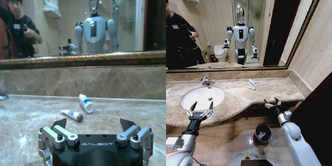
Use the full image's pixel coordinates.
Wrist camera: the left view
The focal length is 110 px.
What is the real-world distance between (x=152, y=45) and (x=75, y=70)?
134.0cm

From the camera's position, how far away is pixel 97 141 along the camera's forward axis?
0.13 m

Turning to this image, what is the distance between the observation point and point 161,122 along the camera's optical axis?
0.38 metres

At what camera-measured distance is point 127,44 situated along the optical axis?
115.86 inches

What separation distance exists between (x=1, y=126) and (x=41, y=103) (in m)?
0.19

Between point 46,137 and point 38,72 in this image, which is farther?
point 38,72

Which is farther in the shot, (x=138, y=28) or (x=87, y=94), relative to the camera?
(x=138, y=28)

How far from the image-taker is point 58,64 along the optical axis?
0.64 metres

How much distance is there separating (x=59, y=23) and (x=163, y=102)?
3.07 metres

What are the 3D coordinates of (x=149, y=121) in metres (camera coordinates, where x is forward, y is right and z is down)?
(0.383, 0.233, 0.102)

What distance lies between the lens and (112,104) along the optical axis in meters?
0.53

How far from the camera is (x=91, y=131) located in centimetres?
36.4

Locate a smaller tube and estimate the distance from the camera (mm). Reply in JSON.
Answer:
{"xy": [72, 114], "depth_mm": 438}

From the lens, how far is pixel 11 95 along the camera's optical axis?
757 mm

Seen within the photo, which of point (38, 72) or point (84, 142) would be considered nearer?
point (84, 142)

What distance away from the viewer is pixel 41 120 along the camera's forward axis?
1.471 ft

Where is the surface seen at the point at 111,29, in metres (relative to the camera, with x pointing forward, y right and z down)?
(1.374, 0.354, -0.492)

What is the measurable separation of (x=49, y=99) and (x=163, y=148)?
540mm
